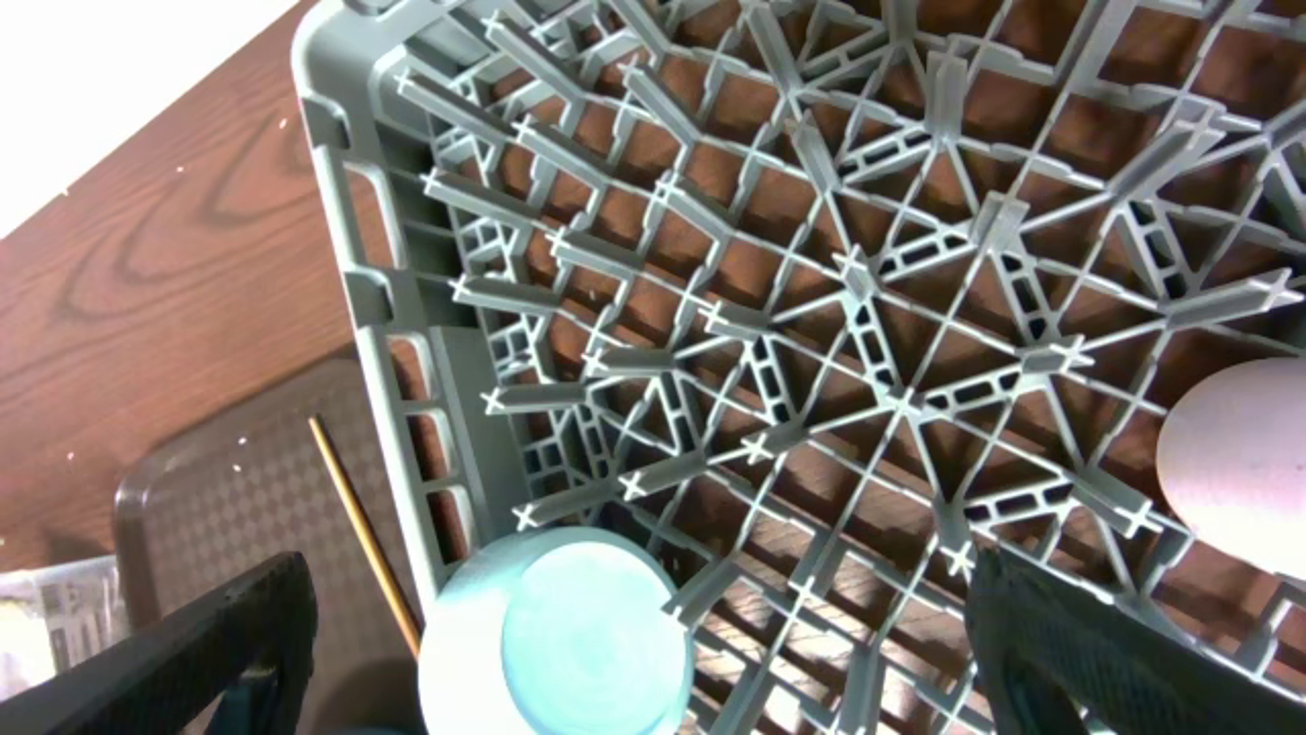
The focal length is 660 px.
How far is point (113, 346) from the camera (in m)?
0.530
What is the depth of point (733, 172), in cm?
33.6
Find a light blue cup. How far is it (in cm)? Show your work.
Position in the image: (556, 646)
Endpoints: (427, 630), (684, 630)
Apparent span = 684 - 427 = 257 px
True span ≈ 10.7 cm
Depth = focal length * true span / apparent span = 660 * 10.7 / 257 = 27.5 cm
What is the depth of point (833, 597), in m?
0.317
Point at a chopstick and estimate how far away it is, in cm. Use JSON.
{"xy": [360, 523], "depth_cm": 42.0}
